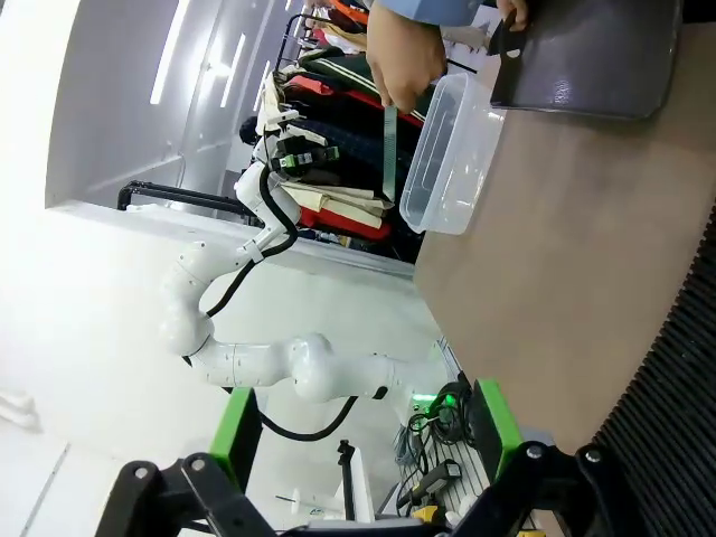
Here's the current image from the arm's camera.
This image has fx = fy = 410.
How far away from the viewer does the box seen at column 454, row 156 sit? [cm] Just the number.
69.7
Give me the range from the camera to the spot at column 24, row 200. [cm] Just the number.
168.1
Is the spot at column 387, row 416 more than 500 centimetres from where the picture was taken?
No
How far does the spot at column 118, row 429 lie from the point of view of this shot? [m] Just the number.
2.281
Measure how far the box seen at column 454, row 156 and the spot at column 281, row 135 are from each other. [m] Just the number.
0.392
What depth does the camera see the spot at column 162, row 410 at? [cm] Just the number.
222.8
